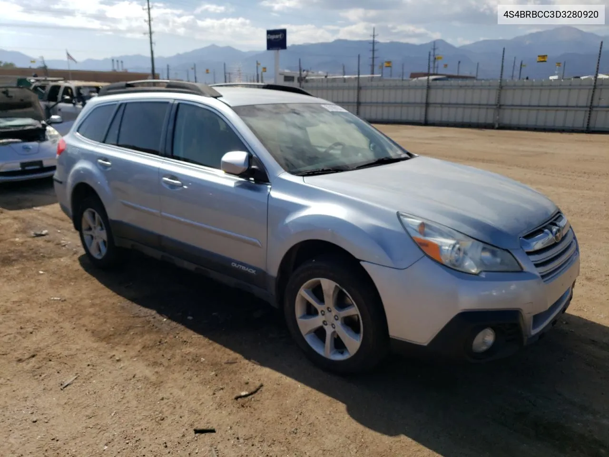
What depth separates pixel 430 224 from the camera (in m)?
2.79

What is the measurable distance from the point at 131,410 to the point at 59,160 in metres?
3.47

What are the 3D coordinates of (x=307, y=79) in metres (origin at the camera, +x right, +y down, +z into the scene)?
(0.20, -9.84, 32.38)

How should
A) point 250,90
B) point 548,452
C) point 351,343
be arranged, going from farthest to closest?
1. point 250,90
2. point 351,343
3. point 548,452

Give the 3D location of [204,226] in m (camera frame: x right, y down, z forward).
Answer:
(-0.78, -0.02, 3.81)

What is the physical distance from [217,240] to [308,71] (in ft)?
140

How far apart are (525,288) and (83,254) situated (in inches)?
191

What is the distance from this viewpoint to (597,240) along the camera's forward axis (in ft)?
19.4

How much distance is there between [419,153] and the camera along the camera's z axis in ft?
47.6

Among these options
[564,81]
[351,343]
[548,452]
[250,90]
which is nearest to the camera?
[548,452]

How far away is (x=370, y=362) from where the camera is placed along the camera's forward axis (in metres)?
3.01

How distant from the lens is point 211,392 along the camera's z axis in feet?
10.2

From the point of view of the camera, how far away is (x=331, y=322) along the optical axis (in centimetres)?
315

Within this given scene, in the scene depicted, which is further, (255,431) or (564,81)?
(564,81)

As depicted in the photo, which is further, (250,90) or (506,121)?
(506,121)

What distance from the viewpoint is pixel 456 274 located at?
2.64 metres

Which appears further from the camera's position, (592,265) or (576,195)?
(576,195)

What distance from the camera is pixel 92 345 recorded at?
12.1ft

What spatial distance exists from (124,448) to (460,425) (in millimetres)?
1849

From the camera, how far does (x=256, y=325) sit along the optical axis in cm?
399

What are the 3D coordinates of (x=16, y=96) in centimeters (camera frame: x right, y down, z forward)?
(-593, -272, 1007)

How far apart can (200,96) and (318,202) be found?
160 cm

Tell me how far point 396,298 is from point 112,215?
10.1ft
